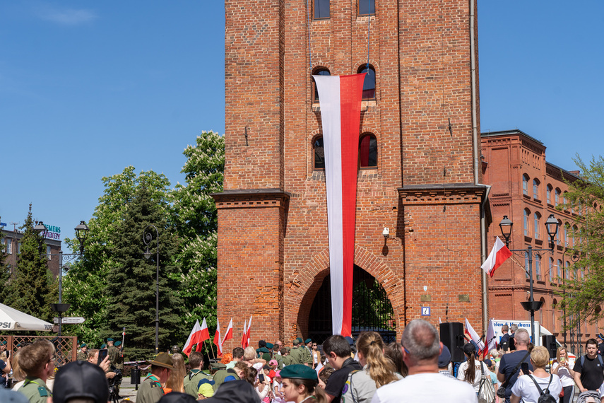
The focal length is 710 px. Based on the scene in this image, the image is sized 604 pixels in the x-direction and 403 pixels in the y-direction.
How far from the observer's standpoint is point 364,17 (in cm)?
2178

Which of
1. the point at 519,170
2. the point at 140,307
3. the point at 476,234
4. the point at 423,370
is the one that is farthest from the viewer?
the point at 519,170

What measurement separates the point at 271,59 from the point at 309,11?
2.02 metres

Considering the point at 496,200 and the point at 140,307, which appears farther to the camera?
the point at 496,200

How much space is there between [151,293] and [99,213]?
10135mm

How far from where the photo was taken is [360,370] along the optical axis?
20.4 ft

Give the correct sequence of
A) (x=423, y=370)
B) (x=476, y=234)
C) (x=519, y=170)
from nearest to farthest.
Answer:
(x=423, y=370) < (x=476, y=234) < (x=519, y=170)

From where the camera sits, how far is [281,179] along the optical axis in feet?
69.7

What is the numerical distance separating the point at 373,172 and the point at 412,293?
3.78 meters

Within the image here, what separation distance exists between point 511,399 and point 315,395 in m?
3.72

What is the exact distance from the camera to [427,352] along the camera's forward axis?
3971 millimetres

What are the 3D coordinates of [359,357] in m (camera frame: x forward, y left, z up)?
(6.41, -0.51, -1.40)

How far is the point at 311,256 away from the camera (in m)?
21.2

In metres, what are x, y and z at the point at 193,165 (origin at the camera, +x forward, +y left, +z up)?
(40.88, 6.23, 2.04)

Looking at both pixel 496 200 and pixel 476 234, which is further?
pixel 496 200

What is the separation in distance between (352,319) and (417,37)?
9624mm

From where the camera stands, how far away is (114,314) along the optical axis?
120 feet

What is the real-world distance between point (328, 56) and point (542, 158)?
4372cm

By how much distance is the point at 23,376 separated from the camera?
5.85 metres

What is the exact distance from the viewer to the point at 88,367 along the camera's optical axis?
3.26 meters

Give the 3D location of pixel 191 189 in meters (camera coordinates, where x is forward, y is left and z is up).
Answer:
(40.16, 6.24, 0.66)

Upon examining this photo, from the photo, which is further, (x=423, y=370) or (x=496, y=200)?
(x=496, y=200)

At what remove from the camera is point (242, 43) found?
2161 cm
